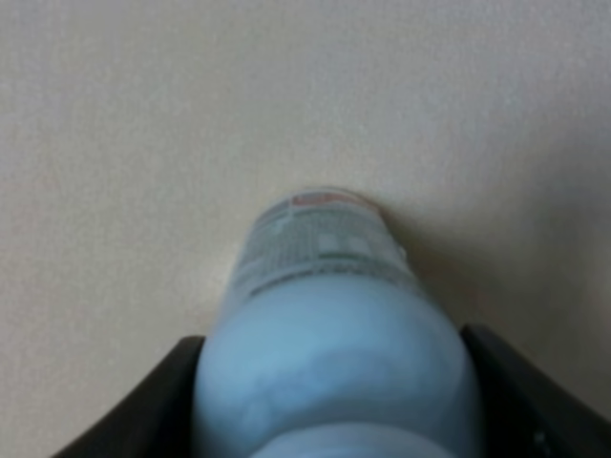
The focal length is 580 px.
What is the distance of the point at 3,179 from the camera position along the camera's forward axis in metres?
0.19

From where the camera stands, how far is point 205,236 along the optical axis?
0.20 m

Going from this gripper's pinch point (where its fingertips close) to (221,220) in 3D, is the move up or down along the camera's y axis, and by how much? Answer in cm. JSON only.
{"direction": "up", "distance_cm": 3.4}

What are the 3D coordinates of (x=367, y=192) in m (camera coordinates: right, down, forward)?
(0.019, -0.014, 0.198)

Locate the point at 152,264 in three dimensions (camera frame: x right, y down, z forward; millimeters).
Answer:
(-54, 11, 197)

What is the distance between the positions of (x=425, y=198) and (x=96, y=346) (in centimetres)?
12.4

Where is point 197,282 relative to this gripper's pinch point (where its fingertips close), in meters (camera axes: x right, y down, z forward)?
(-0.043, -0.013, 0.076)

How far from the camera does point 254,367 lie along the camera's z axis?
3.71 inches

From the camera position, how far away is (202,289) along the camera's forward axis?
20.0 cm

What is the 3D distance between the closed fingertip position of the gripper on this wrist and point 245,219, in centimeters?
8.5

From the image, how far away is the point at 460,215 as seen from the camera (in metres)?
0.20

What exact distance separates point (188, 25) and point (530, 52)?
0.360ft

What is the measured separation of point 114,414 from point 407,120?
13.9cm

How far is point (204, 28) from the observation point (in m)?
0.19

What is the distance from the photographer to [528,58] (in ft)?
0.62

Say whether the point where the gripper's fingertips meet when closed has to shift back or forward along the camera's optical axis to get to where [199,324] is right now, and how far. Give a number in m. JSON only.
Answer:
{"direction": "forward", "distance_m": 0.078}

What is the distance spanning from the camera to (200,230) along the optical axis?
0.20m

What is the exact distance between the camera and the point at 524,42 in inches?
7.36

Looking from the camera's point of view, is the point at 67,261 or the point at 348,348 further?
the point at 67,261

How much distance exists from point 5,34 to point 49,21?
0.01 metres

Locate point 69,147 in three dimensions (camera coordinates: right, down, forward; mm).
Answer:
(-79, -28, 191)

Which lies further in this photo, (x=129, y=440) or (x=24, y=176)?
(x=24, y=176)

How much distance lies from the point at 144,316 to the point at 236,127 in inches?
2.84

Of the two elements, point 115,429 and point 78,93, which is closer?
point 115,429

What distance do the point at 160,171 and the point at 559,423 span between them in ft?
0.48
